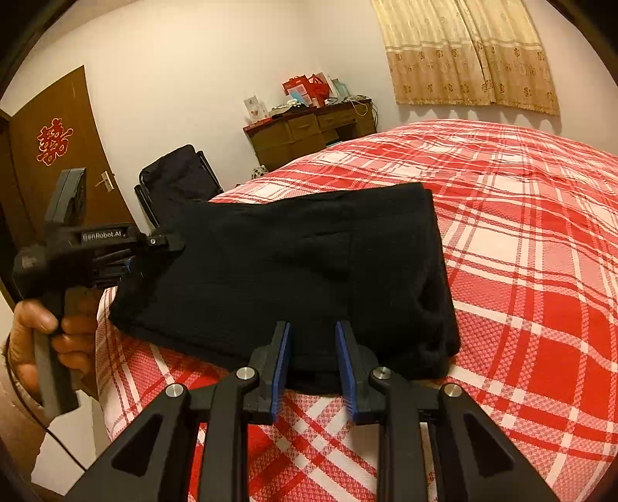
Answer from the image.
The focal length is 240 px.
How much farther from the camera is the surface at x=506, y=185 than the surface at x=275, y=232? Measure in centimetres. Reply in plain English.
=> 4.1 centimetres.
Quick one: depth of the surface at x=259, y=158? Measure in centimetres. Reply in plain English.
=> 194.3 centimetres, roughly.
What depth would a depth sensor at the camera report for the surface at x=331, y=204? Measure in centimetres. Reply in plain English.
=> Close to 18.2 centimetres.
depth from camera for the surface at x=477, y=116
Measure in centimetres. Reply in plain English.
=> Approximately 137.4 centimetres.
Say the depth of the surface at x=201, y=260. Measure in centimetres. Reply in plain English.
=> Somewhere near 18.6 centimetres.
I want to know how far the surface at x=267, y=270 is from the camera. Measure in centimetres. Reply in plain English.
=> Depth: 16.1 centimetres.
